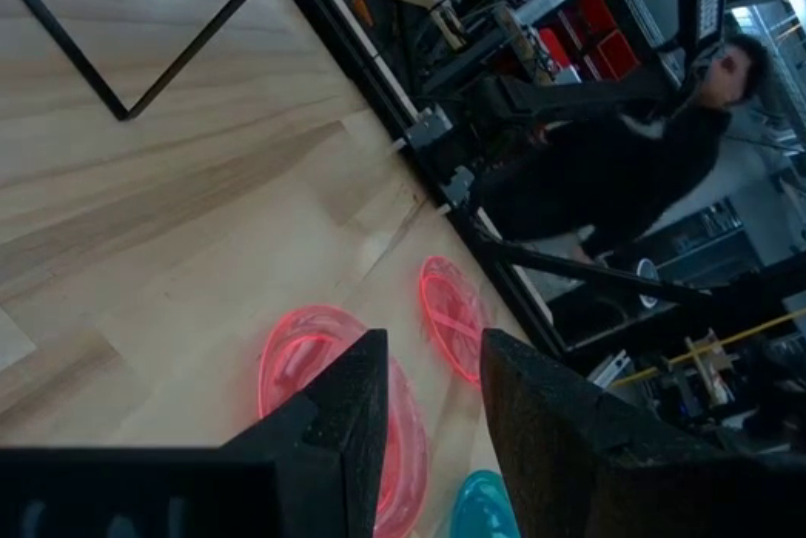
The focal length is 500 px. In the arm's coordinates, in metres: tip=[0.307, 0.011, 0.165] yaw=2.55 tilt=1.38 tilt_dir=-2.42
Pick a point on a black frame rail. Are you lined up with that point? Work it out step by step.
Black frame rail: pixel (125, 114)
Spot straight below the gripper: below the image
Offset right in the image ≈ -0.084 m
Offset up in the image ≈ 0.223 m
Image right, in the arm's axes = (cos(yaw), sin(yaw)) = (cos(2.55), sin(2.55)) = (-0.830, 0.558)
Image up, in the arm's axes = (-sin(yaw), cos(yaw)) = (-0.558, -0.830)
Move = offset right * image right + offset up * image up = -0.084 * (-0.830, 0.558) + 0.223 * (-0.558, -0.830) = (-0.055, -0.232) m
New position = tip + move = (0.307, 0.011) + (-0.055, -0.232) = (0.252, -0.221) m
Distance to move = sqrt((-0.055)^2 + (-0.232)^2) = 0.238 m
Lined up (within 0.02 m)? 0.238 >= 0.02, so no
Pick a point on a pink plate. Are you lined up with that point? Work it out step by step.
Pink plate: pixel (318, 330)
Spot straight below the gripper: below the image
Offset right in the image ≈ 0.098 m
Offset up in the image ≈ 0.180 m
Image right, in the arm's axes = (cos(yaw), sin(yaw)) = (cos(2.55), sin(2.55)) = (-0.830, 0.558)
Image up, in the arm's axes = (-sin(yaw), cos(yaw)) = (-0.558, -0.830)
Move = offset right * image right + offset up * image up = 0.098 * (-0.830, 0.558) + 0.180 * (-0.558, -0.830) = (-0.182, -0.095) m
New position = tip + move = (0.307, 0.011) + (-0.182, -0.095) = (0.125, -0.084) m
Distance to move = sqrt((-0.182)^2 + (-0.095)^2) = 0.205 m
Lined up (within 0.02 m)? 0.205 >= 0.02, so no
